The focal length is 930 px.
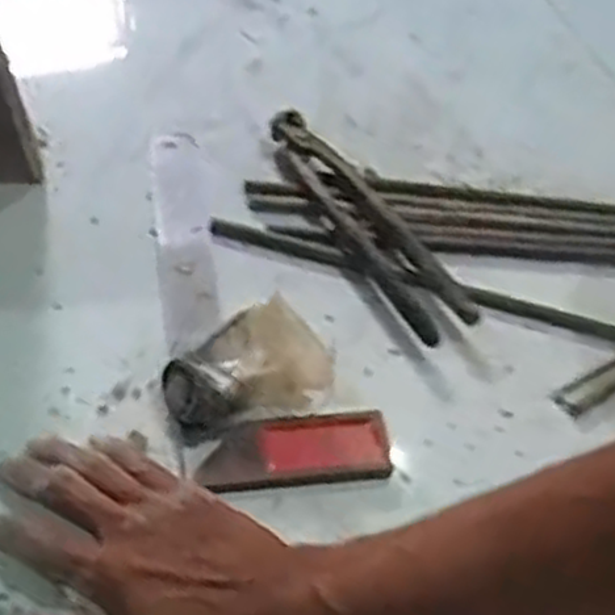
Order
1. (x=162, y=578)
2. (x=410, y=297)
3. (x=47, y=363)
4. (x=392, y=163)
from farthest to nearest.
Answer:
(x=392, y=163), (x=410, y=297), (x=47, y=363), (x=162, y=578)

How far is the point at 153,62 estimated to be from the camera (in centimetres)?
76.3

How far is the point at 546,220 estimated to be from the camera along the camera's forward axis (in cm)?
71.1

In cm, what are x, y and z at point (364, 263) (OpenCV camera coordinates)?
(3.9, -3.0, 66.0)

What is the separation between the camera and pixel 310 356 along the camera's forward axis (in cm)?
56.1

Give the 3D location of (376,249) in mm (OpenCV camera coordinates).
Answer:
(48, -40, 666)

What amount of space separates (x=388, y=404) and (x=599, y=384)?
5.55 inches

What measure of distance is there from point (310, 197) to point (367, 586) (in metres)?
0.334

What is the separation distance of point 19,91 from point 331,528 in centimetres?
41.7

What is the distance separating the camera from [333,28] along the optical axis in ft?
2.743

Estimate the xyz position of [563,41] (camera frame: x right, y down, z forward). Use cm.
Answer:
(22.8, -23.7, 87.5)

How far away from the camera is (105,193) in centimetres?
67.5

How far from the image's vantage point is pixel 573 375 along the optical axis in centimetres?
64.0

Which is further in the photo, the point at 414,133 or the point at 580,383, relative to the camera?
the point at 414,133

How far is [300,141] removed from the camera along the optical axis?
706 mm

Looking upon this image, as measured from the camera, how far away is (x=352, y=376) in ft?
1.986

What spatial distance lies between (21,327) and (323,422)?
206 millimetres

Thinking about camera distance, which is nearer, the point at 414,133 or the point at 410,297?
the point at 410,297

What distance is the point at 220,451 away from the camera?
0.548 meters

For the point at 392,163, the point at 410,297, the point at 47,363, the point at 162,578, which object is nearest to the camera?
the point at 162,578

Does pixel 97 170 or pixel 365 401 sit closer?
pixel 365 401

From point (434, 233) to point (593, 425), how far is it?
17.4 centimetres

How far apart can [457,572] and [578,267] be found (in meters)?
0.347
